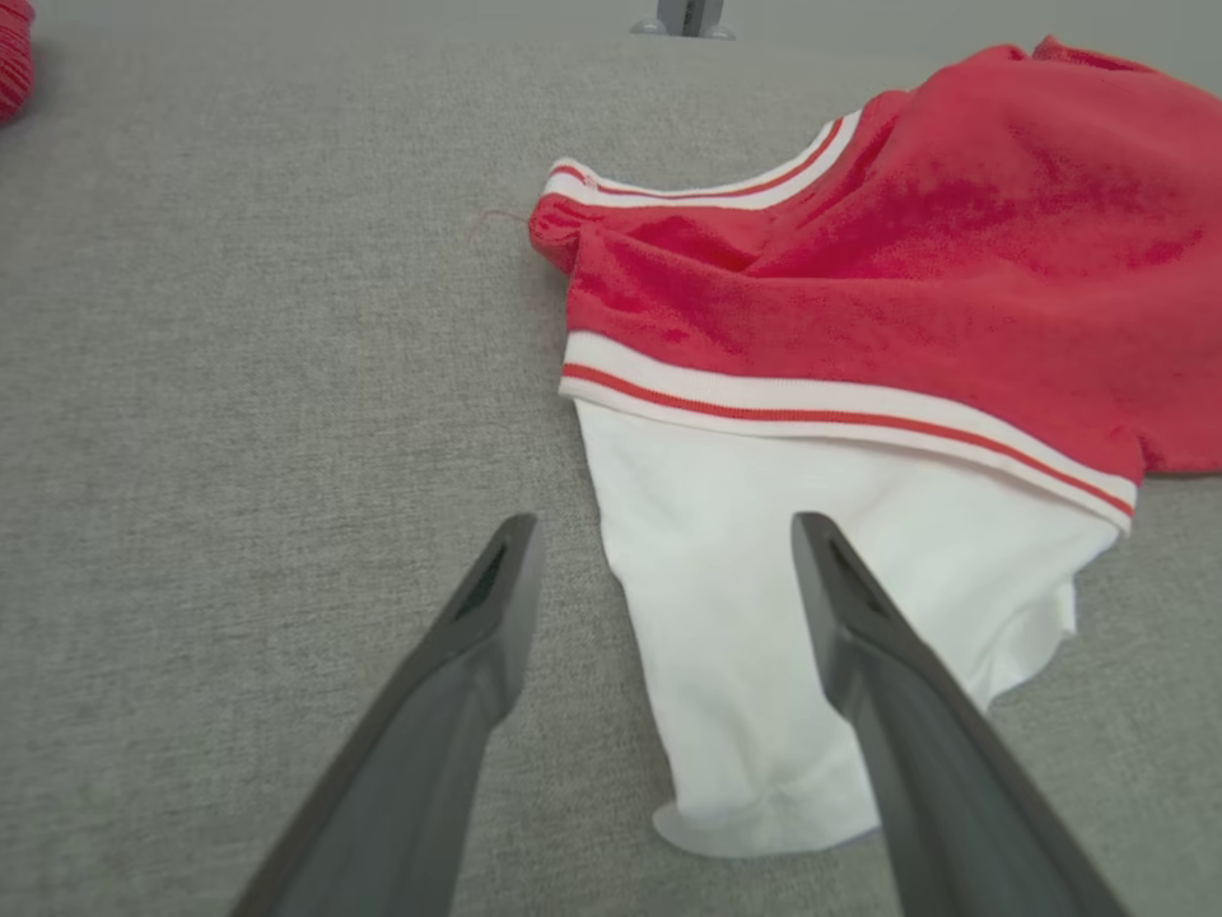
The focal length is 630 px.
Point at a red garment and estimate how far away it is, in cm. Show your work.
Location: (1030, 284)
Endpoints: (948, 66), (1059, 490)
Apparent size = sqrt((1059 - 948)**2 + (490 - 66)**2) = 438 px
Physical size ~ 12.6 cm
Distance = focal length * physical size / apparent size = 630 * 12.6 / 438 = 18.1 cm
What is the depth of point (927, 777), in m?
0.06
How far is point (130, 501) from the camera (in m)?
0.14
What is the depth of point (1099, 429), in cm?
17.8
